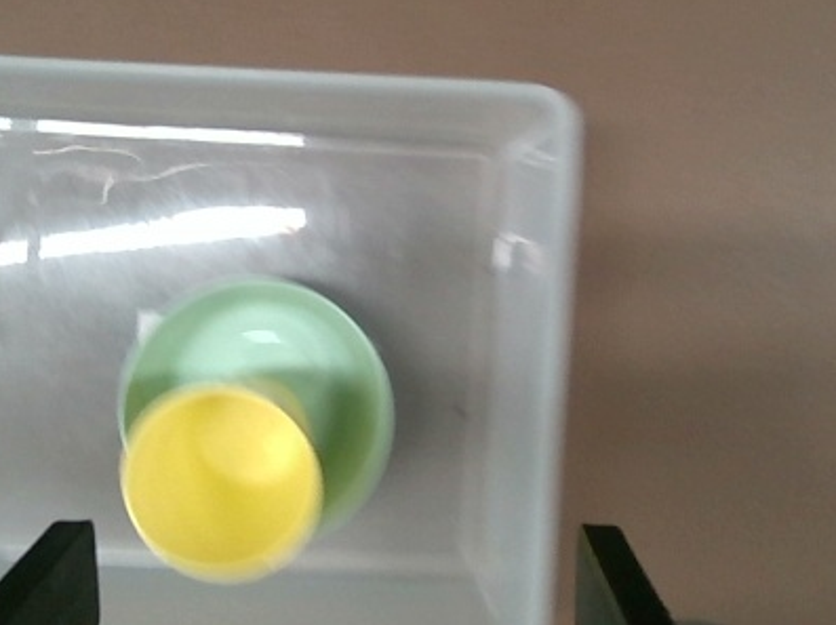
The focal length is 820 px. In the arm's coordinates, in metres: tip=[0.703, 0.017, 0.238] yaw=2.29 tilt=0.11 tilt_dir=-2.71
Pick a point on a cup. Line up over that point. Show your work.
Cup: at (224, 482)
Where the gripper would land: (353, 404)
Gap right in the image ≈ -0.050 m
Gap up in the image ≈ -0.020 m
Image right, in the arm's axes = (cos(yaw), sin(yaw)) = (cos(2.29), sin(2.29)) = (-0.659, 0.752)
Image up, in the arm's axes = (-sin(yaw), cos(yaw)) = (-0.752, -0.659)
Move = gap right × image right + gap up × image up = -0.050 × (-0.659, 0.752) + (-0.020) × (-0.752, -0.659) = (0.048, -0.024) m
New position = tip + move = (0.703, 0.017) + (0.048, -0.024) = (0.751, -0.007) m
Distance to move = √(0.048² + (-0.024)²) = 0.054 m
Lined up already (within 0.02 m)? 0.054 ≥ 0.02, so no
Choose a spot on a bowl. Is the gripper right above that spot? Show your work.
Bowl: at (331, 384)
Where the gripper would land: (353, 404)
Gap right in the image ≈ -0.011 m
Gap up in the image ≈ 0.009 m
Image right, in the arm's axes = (cos(yaw), sin(yaw)) = (cos(2.29), sin(2.29)) = (-0.659, 0.752)
Image up, in the arm's axes = (-sin(yaw), cos(yaw)) = (-0.752, -0.659)
Move = gap right × image right + gap up × image up = -0.011 × (-0.659, 0.752) + 0.009 × (-0.752, -0.659) = (0.000, -0.014) m
New position = tip + move = (0.703, 0.017) + (0.000, -0.014) = (0.703, 0.003) m
Distance to move = √(0.000² + (-0.014)²) = 0.014 m
Lined up (within 0.02 m)? 0.014 < 0.02, so yes
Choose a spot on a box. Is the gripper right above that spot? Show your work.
Box: at (544, 384)
Where the gripper would land: (353, 404)
Gap right in the image ≈ 0.077 m
Gap up in the image ≈ 0.018 m
Image right, in the arm's axes = (cos(yaw), sin(yaw)) = (cos(2.29), sin(2.29)) = (-0.659, 0.752)
Image up, in the arm's axes = (-sin(yaw), cos(yaw)) = (-0.752, -0.659)
Move = gap right × image right + gap up × image up = 0.077 × (-0.659, 0.752) + 0.018 × (-0.752, -0.659) = (-0.064, 0.046) m
New position = tip + move = (0.703, 0.017) + (-0.064, 0.046) = (0.639, 0.063) m
Distance to move = √((-0.064)² + 0.046²) = 0.079 m
Lined up (within 0.02 m)? 0.079 ≥ 0.02, so no
